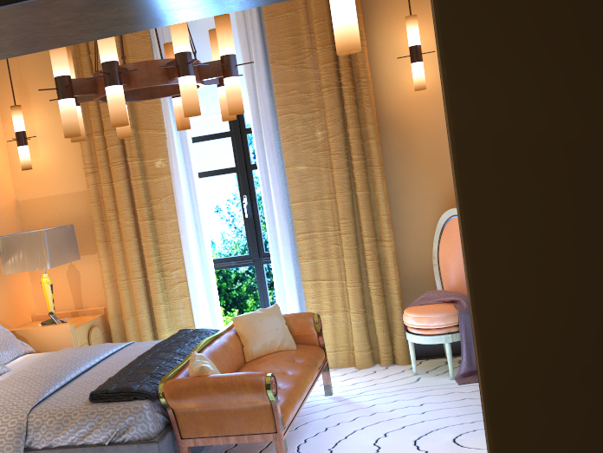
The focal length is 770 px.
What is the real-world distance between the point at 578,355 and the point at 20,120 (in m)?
5.87

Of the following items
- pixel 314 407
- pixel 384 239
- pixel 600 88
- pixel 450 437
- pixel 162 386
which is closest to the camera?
pixel 600 88

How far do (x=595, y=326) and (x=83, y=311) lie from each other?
5824 millimetres

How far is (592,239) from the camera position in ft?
3.77

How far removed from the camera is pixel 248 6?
2313mm

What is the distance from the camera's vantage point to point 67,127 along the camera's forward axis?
3.99 metres

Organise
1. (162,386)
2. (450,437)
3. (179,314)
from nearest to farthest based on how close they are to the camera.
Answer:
(162,386), (450,437), (179,314)

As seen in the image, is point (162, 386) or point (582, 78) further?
point (162, 386)

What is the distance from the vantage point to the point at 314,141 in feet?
19.4

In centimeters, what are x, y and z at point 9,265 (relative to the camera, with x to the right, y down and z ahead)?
(-228, 30, 589)

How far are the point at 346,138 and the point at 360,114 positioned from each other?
201mm

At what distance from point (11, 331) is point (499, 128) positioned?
552cm

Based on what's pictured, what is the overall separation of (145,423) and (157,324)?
92.4 inches

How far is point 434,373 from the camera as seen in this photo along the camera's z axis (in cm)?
554

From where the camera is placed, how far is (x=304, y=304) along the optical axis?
6.14 metres

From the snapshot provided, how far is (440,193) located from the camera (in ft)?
19.4

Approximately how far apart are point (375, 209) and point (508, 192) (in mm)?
4721

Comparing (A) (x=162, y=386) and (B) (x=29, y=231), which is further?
(B) (x=29, y=231)

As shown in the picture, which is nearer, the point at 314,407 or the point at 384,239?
the point at 314,407

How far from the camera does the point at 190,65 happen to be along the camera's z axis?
12.7 ft

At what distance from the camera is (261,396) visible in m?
3.87

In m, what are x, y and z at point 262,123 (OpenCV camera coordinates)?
(-0.31, -0.79, 5.96)

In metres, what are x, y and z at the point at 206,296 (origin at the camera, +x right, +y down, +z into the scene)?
(-0.78, 0.57, 6.28)
